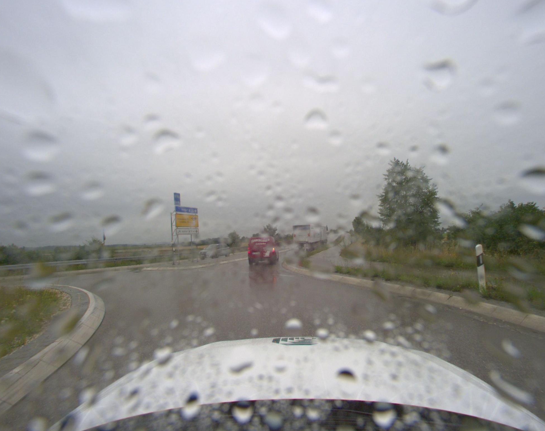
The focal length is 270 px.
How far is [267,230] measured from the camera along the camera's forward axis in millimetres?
62916

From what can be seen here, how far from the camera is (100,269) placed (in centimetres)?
2319

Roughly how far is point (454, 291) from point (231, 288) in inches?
244

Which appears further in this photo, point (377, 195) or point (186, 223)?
point (186, 223)

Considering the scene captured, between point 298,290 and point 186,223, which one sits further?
point 186,223

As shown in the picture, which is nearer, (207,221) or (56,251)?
(207,221)

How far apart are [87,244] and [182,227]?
1400 centimetres

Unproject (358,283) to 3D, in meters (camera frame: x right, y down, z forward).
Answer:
(2.76, 2.13, 8.34)

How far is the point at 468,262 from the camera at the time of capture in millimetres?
9341

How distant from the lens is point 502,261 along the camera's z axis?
27.2 feet

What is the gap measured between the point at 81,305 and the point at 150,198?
1462 cm

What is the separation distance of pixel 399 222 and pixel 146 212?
17.1m

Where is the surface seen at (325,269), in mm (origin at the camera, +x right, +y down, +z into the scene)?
(2282, 2296, 11316)

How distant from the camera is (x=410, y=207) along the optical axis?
16178mm

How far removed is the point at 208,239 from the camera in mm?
21782

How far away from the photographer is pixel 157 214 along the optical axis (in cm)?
2001

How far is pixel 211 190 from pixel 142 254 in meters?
13.8

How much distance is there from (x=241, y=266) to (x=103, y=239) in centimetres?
1501

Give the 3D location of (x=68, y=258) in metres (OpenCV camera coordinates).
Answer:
(-19.05, 4.08, 26.46)

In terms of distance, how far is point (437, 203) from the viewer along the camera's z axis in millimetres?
16319

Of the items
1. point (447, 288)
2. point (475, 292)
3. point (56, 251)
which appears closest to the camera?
point (475, 292)

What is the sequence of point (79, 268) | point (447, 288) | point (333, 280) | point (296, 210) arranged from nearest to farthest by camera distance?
point (447, 288), point (333, 280), point (79, 268), point (296, 210)

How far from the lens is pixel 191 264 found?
19277mm
